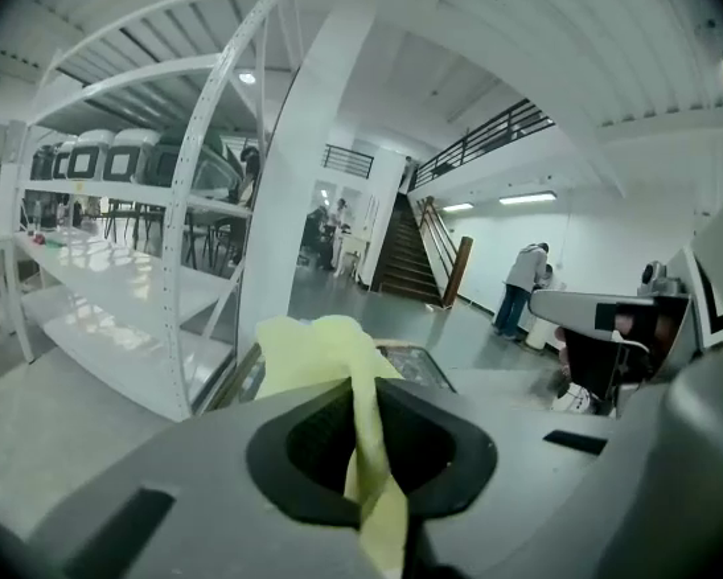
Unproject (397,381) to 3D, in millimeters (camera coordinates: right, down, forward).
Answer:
(19, 49, 100)

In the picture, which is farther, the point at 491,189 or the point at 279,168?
the point at 491,189

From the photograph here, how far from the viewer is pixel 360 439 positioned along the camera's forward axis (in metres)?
0.096

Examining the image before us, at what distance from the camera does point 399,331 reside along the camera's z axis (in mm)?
2224

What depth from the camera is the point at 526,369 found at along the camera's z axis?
5.837 ft

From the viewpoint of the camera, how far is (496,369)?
1745 mm

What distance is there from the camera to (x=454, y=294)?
3315mm

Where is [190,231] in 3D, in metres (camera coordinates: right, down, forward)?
(-1.838, -0.596, 1.707)

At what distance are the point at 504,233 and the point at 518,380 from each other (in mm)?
3015

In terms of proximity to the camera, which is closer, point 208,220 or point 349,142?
point 208,220

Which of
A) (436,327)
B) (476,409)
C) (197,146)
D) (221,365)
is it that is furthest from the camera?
(436,327)

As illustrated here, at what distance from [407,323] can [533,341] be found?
1.873 metres

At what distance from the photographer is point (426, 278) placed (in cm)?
371.6

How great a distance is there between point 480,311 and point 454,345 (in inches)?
76.85

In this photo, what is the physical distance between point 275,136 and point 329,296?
2.150 metres

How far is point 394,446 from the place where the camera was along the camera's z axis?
8.7 cm

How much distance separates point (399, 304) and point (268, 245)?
92.79 inches

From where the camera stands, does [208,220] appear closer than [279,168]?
No

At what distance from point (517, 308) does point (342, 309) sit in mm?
2478

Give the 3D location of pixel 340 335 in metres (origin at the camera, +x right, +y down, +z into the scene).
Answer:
(-0.012, 0.027, 0.114)

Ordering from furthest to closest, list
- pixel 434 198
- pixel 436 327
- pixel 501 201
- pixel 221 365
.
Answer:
pixel 434 198
pixel 501 201
pixel 436 327
pixel 221 365

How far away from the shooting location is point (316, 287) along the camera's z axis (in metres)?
2.939

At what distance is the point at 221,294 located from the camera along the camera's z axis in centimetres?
84.8
